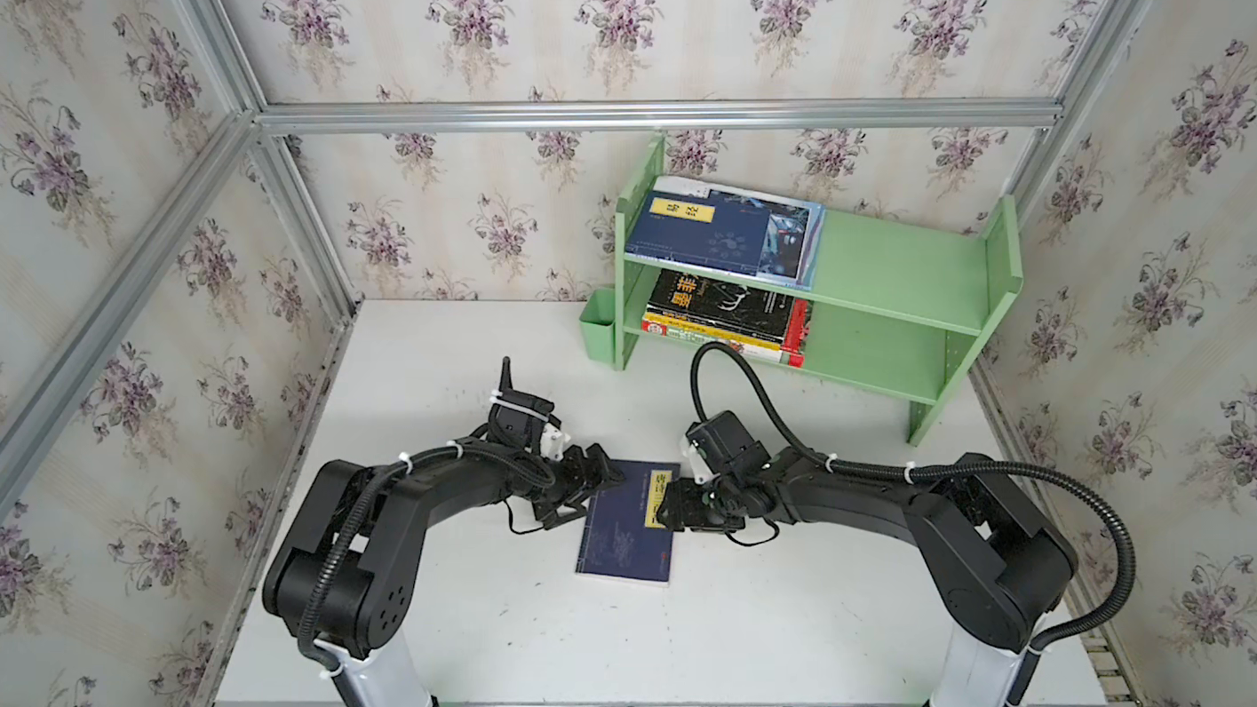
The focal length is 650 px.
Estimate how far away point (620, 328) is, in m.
1.033
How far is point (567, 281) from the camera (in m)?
1.250
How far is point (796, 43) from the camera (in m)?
0.951
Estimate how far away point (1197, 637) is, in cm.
78.5
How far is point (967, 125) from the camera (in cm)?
103.8
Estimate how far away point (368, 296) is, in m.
1.249
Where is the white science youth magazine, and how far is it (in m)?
(791, 239), 0.938 m
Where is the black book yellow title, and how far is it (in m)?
(701, 298), 0.997 m
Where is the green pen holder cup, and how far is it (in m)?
(597, 326), 1.077 m
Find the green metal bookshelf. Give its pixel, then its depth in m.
(883, 305), 0.852 m
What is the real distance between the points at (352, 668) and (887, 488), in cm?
47.3
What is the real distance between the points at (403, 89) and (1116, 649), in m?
1.309
